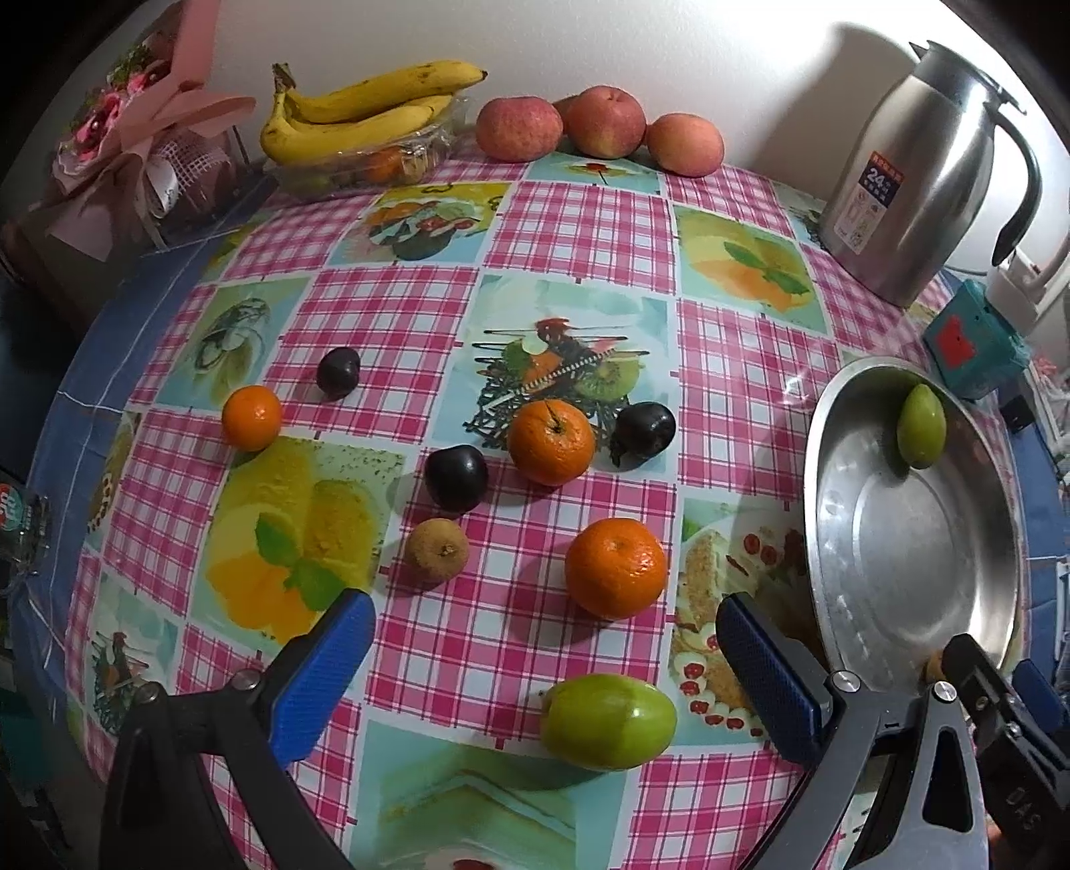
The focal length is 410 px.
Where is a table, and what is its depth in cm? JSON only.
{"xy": [589, 221], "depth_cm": 25.5}
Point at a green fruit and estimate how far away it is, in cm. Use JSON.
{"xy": [607, 721], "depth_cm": 11.9}
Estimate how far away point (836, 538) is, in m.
0.175
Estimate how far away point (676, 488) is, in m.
0.186
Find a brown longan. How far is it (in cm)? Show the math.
Location: (437, 554)
Edge pixels: (423, 521), (448, 580)
Span in the image = √((448 − 423)² + (580 − 521)²) = 64 px
Real span ≈ 2.5 cm
Distance from the camera = focal length × real span / span in the image = 410 × 2.5 / 64 = 16.0 cm
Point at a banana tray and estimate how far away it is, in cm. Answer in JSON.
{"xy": [375, 164], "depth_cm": 26.5}
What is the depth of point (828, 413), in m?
0.167
